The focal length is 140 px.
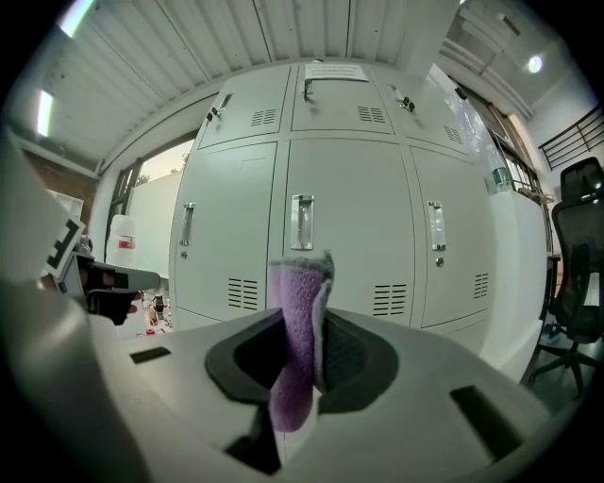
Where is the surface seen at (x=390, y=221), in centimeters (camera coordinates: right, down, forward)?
(17.0, -3.4, 25.6)

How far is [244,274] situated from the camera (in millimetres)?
273

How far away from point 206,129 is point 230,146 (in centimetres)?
16.4

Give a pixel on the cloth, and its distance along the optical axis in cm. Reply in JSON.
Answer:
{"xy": [297, 322], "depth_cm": 8.4}

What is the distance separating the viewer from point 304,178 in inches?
11.15

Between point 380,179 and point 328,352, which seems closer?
point 328,352

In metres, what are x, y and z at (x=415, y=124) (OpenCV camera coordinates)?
(0.314, -0.319, 0.275)

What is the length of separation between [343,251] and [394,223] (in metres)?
0.119

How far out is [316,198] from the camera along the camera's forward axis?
27.6 centimetres

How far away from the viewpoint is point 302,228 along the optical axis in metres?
0.272

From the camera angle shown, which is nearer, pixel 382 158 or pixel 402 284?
pixel 402 284

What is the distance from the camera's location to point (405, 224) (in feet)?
0.829

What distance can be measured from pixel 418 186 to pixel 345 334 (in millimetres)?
344

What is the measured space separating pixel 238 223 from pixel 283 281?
0.238 m

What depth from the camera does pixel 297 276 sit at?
3.63 inches

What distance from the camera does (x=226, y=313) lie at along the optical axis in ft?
0.880

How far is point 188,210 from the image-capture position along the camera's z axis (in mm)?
308

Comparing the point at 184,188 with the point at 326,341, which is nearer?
the point at 326,341
